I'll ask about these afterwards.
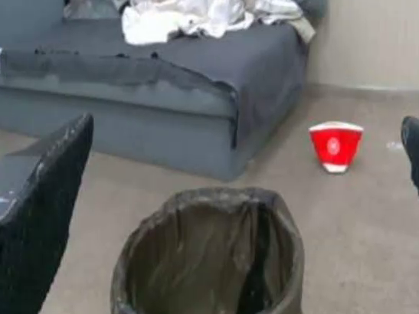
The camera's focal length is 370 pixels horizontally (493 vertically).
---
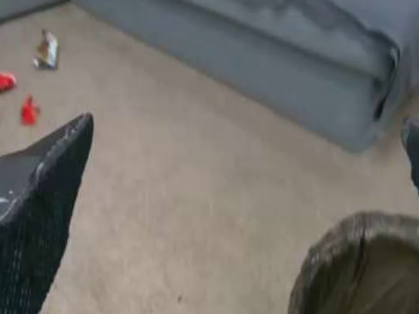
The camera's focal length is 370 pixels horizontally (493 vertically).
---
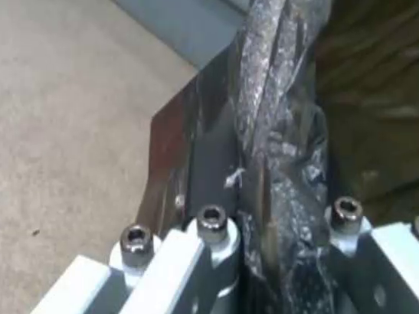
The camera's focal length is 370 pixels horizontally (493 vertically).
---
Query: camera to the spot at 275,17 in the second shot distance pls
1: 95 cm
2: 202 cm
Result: 1: 95 cm
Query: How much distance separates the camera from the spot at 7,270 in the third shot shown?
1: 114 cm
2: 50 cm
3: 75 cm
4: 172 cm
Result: 2: 50 cm
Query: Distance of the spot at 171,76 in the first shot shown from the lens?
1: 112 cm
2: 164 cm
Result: 1: 112 cm
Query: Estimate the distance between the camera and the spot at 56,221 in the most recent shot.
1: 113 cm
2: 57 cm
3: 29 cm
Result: 2: 57 cm
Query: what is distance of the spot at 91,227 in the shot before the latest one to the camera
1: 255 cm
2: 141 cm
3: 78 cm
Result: 3: 78 cm
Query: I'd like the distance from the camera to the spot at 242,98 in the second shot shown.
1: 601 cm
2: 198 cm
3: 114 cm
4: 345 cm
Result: 3: 114 cm
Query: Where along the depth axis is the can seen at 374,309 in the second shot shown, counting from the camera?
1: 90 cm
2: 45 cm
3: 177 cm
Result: 2: 45 cm
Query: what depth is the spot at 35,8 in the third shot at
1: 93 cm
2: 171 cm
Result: 1: 93 cm
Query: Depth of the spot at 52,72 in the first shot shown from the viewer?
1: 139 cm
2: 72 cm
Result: 1: 139 cm
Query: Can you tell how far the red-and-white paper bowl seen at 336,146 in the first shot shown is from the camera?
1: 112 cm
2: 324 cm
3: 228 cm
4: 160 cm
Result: 1: 112 cm
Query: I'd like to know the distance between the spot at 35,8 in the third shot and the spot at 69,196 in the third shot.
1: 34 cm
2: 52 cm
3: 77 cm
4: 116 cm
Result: 2: 52 cm
